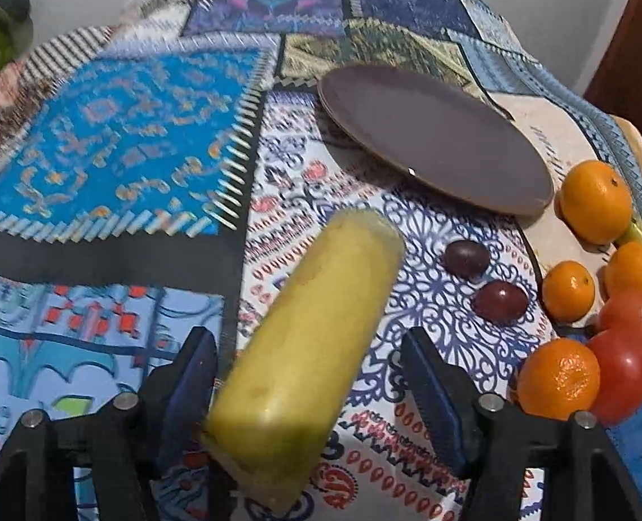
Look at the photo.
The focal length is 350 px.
1. distance camera point 168,497
(a) 8.6 centimeters (b) 5.2 centimeters
a
2. Give an estimate of the distance between point 80,306 and point 248,465.
(a) 6.4 centimeters (b) 10.3 centimeters
b
3. Point 248,465 — depth?
(a) 16.1 centimeters (b) 4.1 centimeters (c) 2.0 centimeters (d) 8.1 centimeters
d
4. Can you tell me which is farther away, point 410,317 or point 65,156?
(a) point 410,317 (b) point 65,156
b
5. I'd like to know the distance between point 543,279 and point 168,497.
(a) 39.4 centimeters (b) 76.2 centimeters (c) 147.4 centimeters (d) 20.3 centimeters
d
